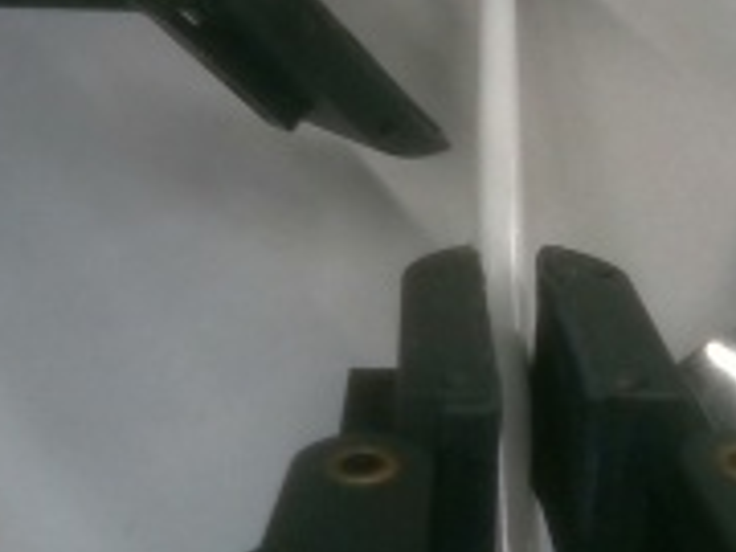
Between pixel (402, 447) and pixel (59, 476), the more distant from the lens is pixel (59, 476).
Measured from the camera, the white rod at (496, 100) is 153 mm away.
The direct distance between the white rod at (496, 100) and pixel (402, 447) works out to 98 mm.
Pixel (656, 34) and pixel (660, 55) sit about 4 mm from each other.
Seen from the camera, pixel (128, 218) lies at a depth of 155 mm.
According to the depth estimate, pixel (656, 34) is 157 mm from the camera.
